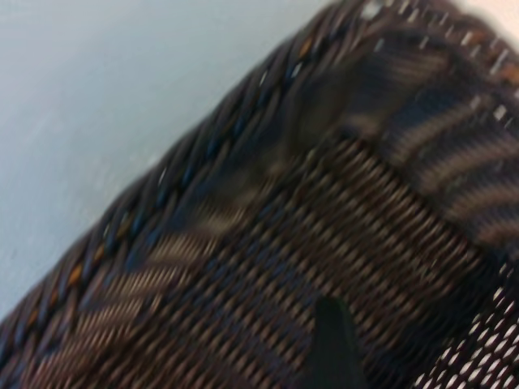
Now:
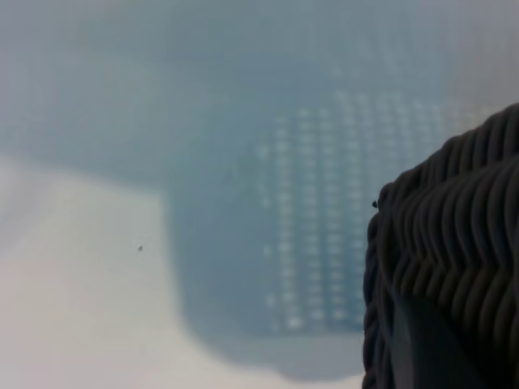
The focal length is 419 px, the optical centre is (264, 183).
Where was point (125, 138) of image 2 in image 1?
out of view
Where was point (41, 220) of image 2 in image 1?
out of view
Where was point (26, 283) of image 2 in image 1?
out of view
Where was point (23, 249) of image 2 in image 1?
out of view
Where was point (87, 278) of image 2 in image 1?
out of view
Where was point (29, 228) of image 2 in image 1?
out of view
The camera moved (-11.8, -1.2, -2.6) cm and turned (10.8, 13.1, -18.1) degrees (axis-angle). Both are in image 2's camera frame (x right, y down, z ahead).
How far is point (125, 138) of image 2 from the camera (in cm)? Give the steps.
Match in image 1: out of view, so can't triangulate
Estimated depth ≈ 18.4 cm
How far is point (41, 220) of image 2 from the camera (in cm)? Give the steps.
Match in image 1: out of view, so can't triangulate
Estimated depth ≈ 17.4 cm
